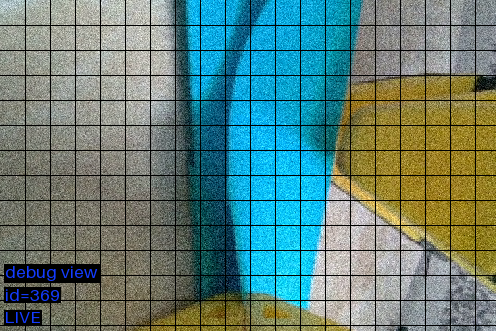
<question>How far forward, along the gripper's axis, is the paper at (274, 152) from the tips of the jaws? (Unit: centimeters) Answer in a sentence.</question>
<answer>In the pointing direction, the distance still to close between the jaws and the paper at (274, 152) is 1.4 cm.</answer>
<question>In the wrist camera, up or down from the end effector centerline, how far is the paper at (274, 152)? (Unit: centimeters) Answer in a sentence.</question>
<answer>The tool-frame vertical offset from the gripper line to the paper at (274, 152) comes out to 3.5 cm up.</answer>
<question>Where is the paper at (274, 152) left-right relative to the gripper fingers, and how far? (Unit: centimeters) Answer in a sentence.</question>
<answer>The TCP must translate sideways to align with the paper at (274, 152), by 0.6 cm right.</answer>
